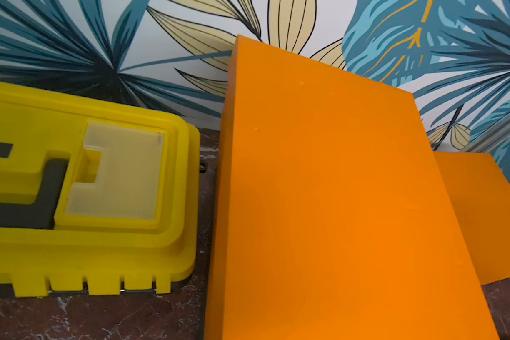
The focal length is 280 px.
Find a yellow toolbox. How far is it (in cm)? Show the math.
Pixel: (40, 188)
Endpoints: (39, 296), (40, 90)
Apparent size = √((40 − 39)² + (296 − 90)²) = 206 px
Actual size ≈ 17.4 cm
Depth = focal length × actual size / apparent size = 280 × 17.4 / 206 = 23.7 cm
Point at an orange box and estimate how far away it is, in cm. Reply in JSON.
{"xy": [343, 282], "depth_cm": 22.5}
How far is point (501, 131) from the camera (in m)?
0.73
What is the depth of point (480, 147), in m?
0.78
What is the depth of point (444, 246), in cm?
28.1
